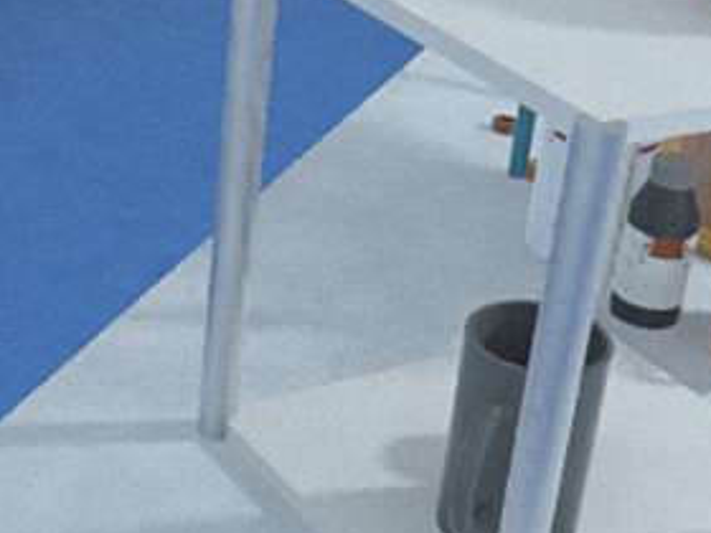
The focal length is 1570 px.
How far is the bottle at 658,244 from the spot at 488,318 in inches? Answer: 9.7
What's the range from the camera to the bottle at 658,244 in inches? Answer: 37.4
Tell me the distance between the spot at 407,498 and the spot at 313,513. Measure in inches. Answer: 1.8
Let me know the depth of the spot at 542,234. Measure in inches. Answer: 40.7
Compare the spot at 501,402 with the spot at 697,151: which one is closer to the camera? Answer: spot at 501,402
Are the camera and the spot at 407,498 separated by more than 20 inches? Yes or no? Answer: yes
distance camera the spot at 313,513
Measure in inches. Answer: 29.9
